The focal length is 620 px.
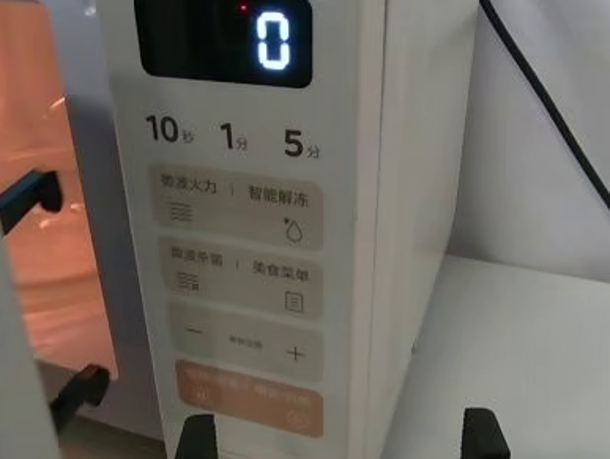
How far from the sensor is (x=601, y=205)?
43.6 cm

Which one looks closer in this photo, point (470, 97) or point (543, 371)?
point (543, 371)

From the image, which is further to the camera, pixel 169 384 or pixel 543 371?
pixel 543 371

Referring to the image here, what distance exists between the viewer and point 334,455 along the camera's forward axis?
232 mm

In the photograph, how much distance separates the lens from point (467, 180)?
0.468 metres

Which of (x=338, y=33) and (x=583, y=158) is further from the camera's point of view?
(x=583, y=158)

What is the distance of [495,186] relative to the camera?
461 millimetres

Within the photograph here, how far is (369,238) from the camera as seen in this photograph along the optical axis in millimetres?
193

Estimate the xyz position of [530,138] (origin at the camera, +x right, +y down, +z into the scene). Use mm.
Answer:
(159, -64, 434)

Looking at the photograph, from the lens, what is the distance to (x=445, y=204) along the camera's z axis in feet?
1.299

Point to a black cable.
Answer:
[569,144]

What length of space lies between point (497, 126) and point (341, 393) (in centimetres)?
28.7

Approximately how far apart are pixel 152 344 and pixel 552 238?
335mm

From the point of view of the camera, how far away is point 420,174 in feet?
0.877

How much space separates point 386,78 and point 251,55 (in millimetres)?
39

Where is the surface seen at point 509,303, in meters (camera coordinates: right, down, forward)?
(0.144, 0.052, 0.433)

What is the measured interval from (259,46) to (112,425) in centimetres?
21.8

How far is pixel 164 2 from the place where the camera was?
17.3 cm
